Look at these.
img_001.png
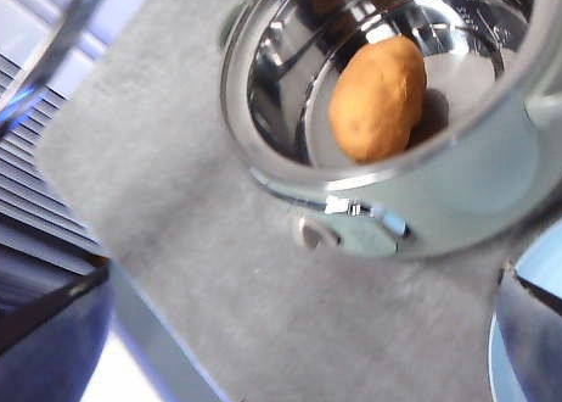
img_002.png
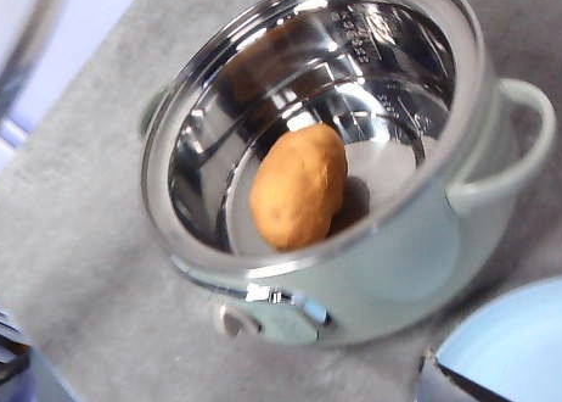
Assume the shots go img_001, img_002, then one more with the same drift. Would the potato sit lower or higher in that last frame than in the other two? Lower.
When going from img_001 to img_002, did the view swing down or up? Up.
